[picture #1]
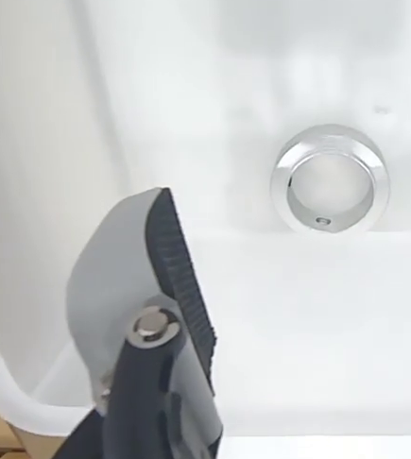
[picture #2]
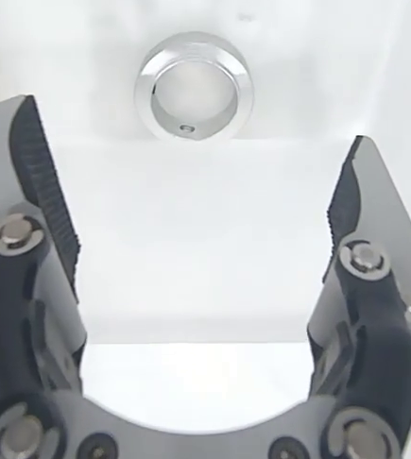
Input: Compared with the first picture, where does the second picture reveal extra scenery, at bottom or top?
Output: Bottom.
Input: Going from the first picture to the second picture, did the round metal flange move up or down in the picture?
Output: Up.
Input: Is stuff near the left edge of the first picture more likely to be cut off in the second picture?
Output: Yes.
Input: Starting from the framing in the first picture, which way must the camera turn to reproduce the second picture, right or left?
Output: Right.
